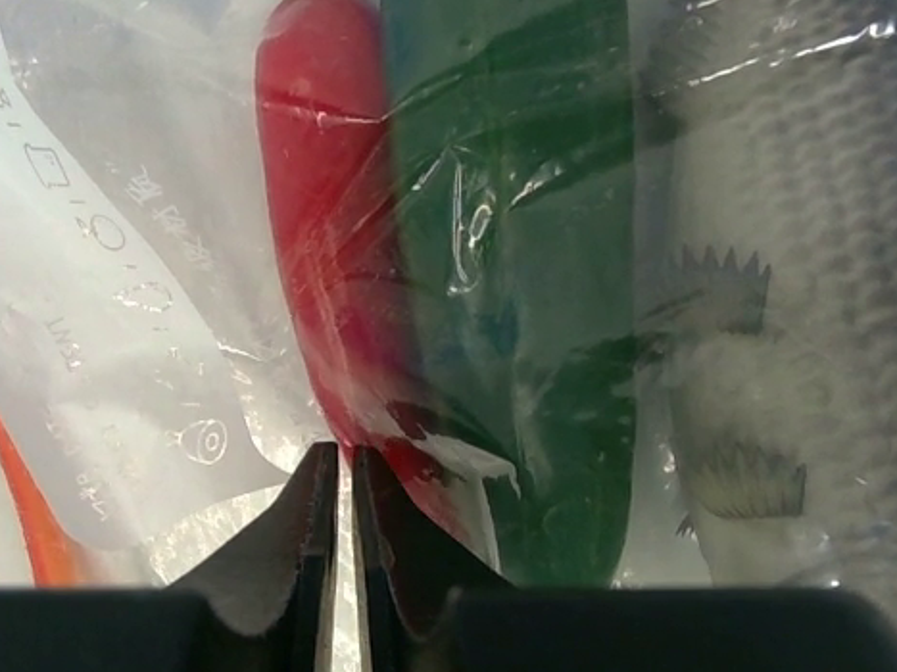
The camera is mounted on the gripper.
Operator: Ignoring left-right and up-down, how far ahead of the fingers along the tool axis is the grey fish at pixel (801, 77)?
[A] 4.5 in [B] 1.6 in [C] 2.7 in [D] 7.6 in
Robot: B
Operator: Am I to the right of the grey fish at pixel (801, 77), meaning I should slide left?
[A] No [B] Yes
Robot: A
